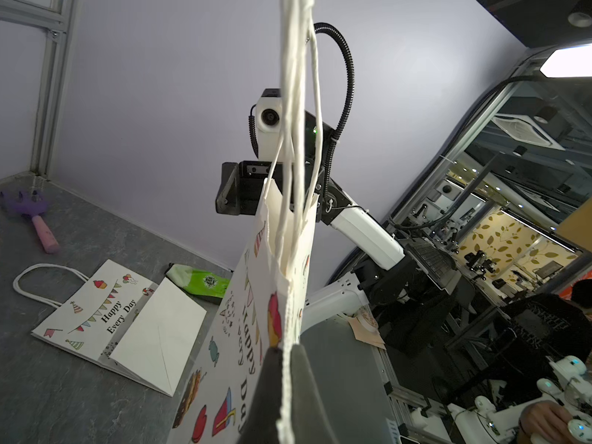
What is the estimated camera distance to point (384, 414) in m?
0.76

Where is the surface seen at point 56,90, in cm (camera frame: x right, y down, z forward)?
(-62.6, -32.1, 60.2)

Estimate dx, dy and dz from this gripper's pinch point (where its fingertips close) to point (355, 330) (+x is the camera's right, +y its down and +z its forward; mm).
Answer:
(228, 336, 878)

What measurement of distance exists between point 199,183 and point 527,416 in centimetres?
108.7

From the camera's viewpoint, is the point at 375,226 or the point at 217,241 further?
the point at 217,241

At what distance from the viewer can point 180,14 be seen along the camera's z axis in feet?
1.87

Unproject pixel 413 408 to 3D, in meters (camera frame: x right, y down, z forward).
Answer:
(0.380, 0.569, 0.847)

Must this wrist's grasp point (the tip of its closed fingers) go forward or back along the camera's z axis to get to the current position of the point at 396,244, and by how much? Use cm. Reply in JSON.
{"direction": "forward", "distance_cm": 40.8}

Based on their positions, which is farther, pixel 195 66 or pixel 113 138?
pixel 113 138

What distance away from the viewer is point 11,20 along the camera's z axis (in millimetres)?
459

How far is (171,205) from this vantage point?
75.0 cm

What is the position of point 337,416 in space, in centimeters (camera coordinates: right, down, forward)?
(10.4, 46.8, 65.6)

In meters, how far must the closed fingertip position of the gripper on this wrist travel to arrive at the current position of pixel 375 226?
0.41

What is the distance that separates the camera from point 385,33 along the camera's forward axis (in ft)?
2.04

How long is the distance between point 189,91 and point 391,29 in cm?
52.6

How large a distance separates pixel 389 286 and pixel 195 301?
48.6cm

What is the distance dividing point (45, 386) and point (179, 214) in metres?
0.48

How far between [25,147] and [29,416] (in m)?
0.63

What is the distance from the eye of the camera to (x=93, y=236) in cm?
62.1

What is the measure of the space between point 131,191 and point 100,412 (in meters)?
0.54

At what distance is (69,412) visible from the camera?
370mm

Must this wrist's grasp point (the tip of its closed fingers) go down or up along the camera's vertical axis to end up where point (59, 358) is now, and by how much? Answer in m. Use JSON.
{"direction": "down", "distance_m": 0.174}

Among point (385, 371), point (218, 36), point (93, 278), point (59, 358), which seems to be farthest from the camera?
point (385, 371)

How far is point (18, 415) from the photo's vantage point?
33.7cm

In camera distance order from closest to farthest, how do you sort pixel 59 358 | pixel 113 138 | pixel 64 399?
pixel 64 399 → pixel 59 358 → pixel 113 138

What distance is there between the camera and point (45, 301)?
452 millimetres

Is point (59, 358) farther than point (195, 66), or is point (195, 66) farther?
point (195, 66)
